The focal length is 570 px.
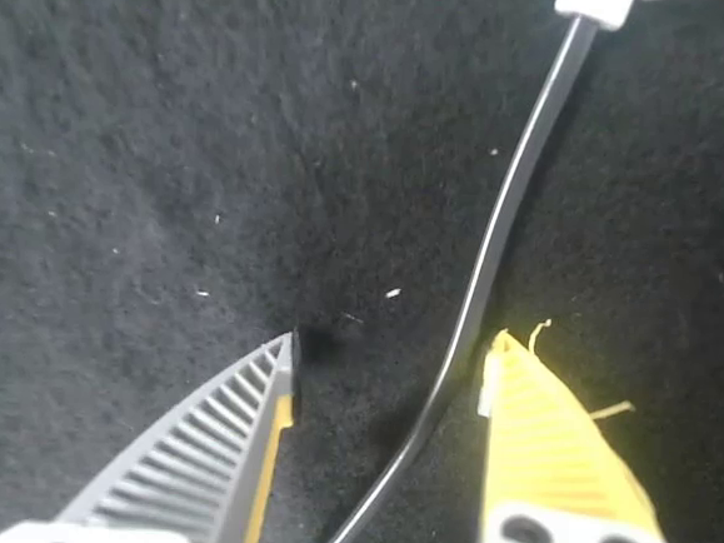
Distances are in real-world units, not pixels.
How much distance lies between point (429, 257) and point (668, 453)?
7.1 cm

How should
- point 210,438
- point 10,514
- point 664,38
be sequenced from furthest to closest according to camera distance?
point 10,514, point 664,38, point 210,438

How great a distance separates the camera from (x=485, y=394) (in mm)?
117

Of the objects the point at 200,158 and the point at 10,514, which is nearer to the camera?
the point at 200,158

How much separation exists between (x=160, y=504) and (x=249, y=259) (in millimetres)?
57

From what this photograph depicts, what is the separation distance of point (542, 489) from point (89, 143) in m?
0.107

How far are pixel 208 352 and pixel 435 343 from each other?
5.1 centimetres

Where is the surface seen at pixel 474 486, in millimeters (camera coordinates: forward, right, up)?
(134, 26, -50)

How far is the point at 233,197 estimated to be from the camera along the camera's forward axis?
0.393ft

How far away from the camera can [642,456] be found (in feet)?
0.430

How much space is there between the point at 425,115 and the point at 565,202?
0.034 m

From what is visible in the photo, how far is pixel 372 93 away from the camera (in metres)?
0.115

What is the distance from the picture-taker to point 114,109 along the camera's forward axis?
0.116m

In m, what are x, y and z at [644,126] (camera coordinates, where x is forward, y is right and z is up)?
(0.115, 0.056, 0.029)

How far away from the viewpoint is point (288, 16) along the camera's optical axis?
0.112 metres

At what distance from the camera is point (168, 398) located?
5.14 inches

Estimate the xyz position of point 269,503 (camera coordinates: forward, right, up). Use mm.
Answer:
(136, -22, -55)

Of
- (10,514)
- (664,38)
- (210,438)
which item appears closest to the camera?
(210,438)

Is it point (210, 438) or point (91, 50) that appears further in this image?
point (91, 50)

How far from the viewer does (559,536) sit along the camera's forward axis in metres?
0.074

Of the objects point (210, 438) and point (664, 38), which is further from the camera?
point (664, 38)

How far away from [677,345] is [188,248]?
0.355 ft

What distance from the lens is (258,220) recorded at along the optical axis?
121 mm
